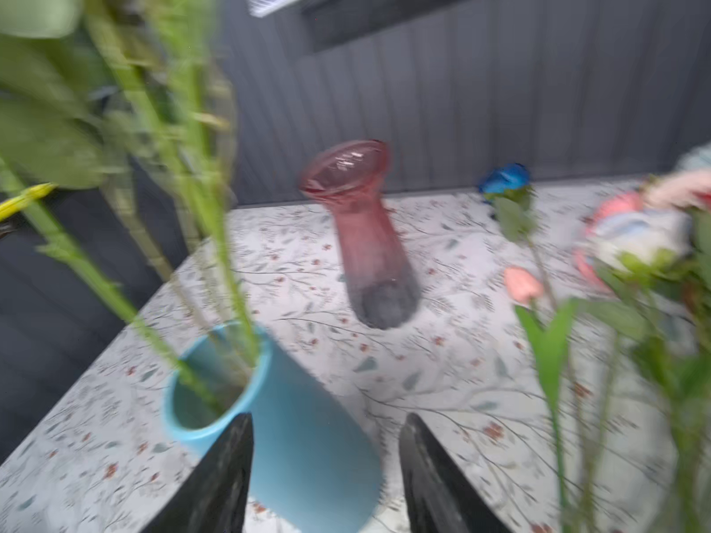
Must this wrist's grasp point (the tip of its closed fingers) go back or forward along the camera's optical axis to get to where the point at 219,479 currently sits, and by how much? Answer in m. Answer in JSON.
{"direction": "back", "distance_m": 0.029}

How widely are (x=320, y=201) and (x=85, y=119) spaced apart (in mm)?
190

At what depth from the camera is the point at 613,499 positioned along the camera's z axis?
0.845 feet

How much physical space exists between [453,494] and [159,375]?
55.8 centimetres

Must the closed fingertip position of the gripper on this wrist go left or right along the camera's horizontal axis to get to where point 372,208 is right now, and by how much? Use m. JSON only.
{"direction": "right", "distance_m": 0.026}

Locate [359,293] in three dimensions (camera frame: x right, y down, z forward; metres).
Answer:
(0.002, 0.032, 0.379)

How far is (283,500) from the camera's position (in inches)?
7.75

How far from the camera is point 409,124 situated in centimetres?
56.9

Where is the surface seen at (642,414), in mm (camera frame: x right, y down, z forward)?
(249, 121, 290)

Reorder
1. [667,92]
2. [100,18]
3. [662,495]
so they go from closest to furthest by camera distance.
[100,18]
[662,495]
[667,92]

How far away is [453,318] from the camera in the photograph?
1.319 feet

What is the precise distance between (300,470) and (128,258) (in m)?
0.691

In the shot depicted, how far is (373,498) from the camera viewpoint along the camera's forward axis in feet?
0.908

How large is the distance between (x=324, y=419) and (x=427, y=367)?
19.0 cm

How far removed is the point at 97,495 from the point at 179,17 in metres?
0.532

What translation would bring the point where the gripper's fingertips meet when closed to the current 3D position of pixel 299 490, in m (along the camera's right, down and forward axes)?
(-0.028, 0.091, 0.104)

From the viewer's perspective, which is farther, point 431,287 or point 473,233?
point 473,233

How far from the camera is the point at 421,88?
0.520 metres

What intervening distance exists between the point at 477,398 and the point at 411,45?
486 mm

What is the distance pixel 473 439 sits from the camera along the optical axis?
0.307m

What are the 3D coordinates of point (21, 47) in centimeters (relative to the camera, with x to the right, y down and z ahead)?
(-14.6, -9.0, 11.4)

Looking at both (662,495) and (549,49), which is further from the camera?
(549,49)

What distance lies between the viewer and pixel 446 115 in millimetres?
538

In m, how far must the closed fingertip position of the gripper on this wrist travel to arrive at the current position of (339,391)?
0.298

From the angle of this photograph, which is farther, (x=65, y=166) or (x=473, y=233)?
(x=473, y=233)

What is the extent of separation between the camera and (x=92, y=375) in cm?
52.6

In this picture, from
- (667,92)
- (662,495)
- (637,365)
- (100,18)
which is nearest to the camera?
(100,18)
